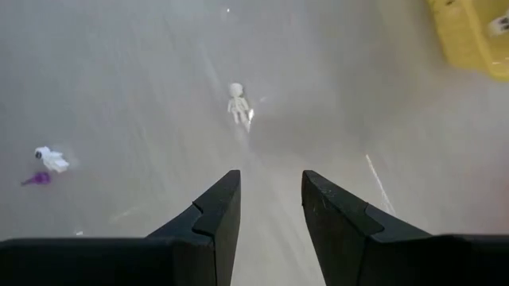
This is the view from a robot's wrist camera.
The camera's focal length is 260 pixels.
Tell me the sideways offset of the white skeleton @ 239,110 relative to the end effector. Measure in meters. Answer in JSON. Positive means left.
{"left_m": 0.022}
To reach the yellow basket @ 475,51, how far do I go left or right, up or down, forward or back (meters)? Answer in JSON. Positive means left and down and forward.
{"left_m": -0.117, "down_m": -0.052, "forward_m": 0.060}
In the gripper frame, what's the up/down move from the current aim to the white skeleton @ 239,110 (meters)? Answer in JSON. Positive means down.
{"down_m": -0.003}
